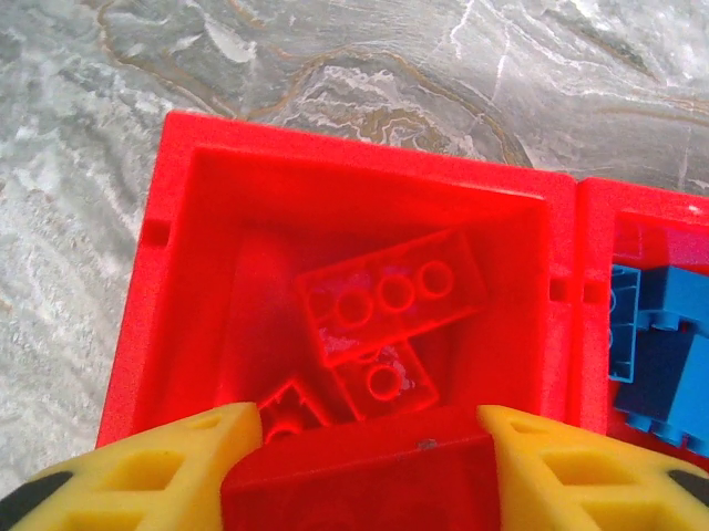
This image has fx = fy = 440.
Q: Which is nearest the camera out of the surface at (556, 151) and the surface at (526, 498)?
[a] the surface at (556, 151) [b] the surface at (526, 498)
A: [b]
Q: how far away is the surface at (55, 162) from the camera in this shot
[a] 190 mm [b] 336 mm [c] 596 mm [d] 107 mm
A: [a]
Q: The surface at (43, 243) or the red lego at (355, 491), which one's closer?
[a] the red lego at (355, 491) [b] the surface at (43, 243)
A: [a]
